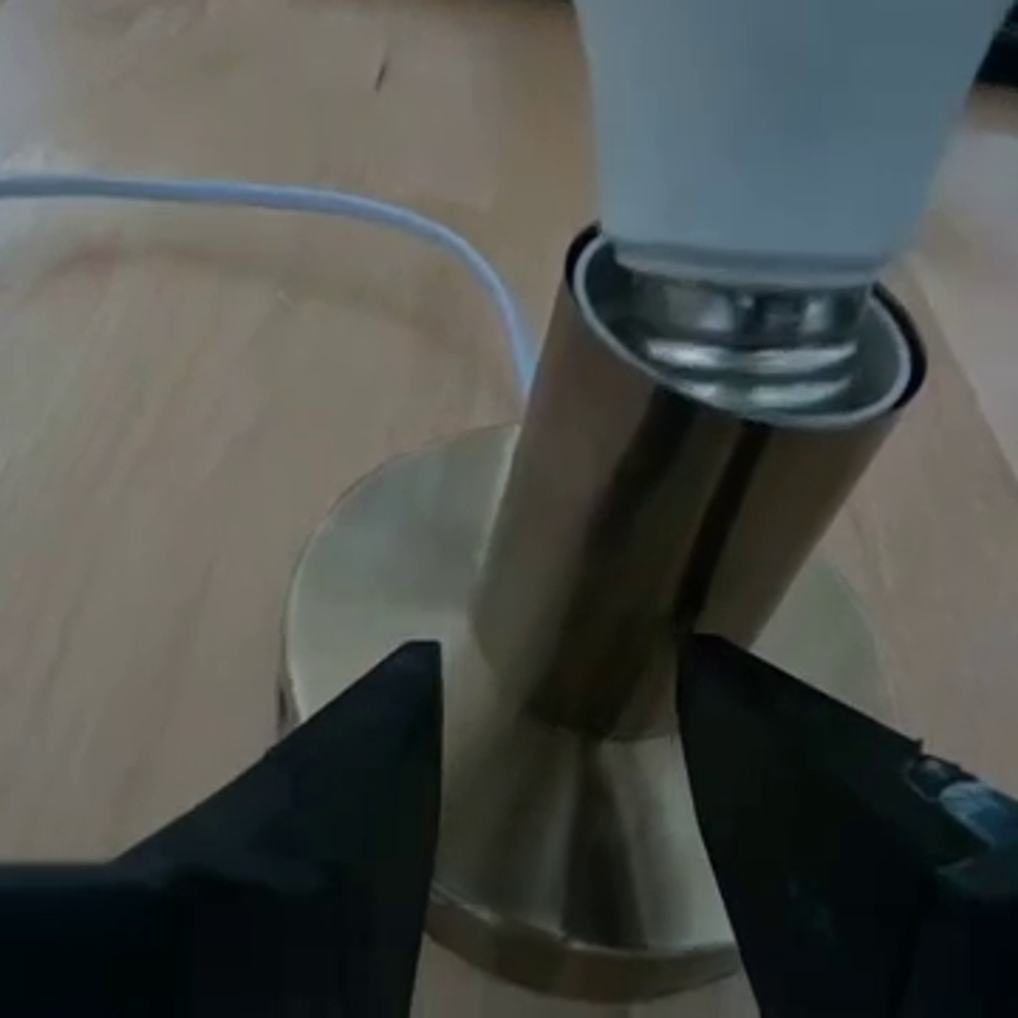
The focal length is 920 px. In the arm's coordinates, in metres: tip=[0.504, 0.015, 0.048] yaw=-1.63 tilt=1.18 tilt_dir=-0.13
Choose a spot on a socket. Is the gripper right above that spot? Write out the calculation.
Socket: at (680, 609)
Where the gripper would land: (557, 676)
Gap right in the image: about 0.012 m
Gap up in the image: about 0.002 m
Image right, in the arm's axes = (cos(yaw), sin(yaw)) = (cos(-1.63), sin(-1.63)) = (-0.059, -0.998)
Image up, in the arm's axes = (-sin(yaw), cos(yaw)) = (0.998, -0.059)
Move = gap right * image right + gap up * image up = 0.012 * (-0.059, -0.998) + 0.002 * (0.998, -0.059) = (0.001, -0.012) m
New position = tip + move = (0.504, 0.015) + (0.001, -0.012) = (0.505, 0.003) m
Distance to move = sqrt(0.001^2 + (-0.012)^2) = 0.012 m
Lined up (within 0.02 m)? 0.012 < 0.02, so yes
